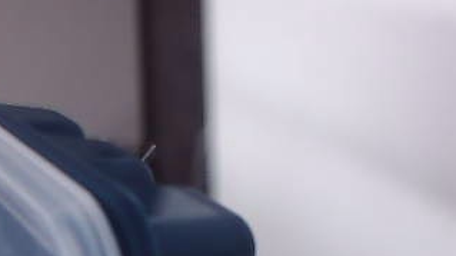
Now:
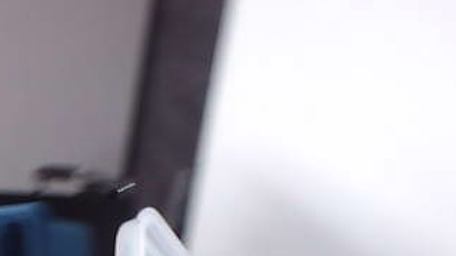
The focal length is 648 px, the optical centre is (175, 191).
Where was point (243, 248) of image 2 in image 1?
[286, 219]
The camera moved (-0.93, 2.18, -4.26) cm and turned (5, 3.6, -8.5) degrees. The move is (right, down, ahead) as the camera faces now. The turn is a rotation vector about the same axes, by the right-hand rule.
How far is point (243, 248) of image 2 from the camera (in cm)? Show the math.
In image 1: (286, 219)
Lens distortion: small
Without the rotation = (286, 219) rotated by (-5, -3.6, 8.5) degrees = (236, 288)
Parallax in y = 288 - 248 = 40 px
Pixels from centre = 288 - 191 = 97 px
Depth = (focal length · move down - pixels from centre · move ahead) / parallax = (648 · 2.18 - 97 · (-4.26)) / 40 = (1412.64 - (-413.22)) / 40 = 1825.86 / 40 = 45.6 cm
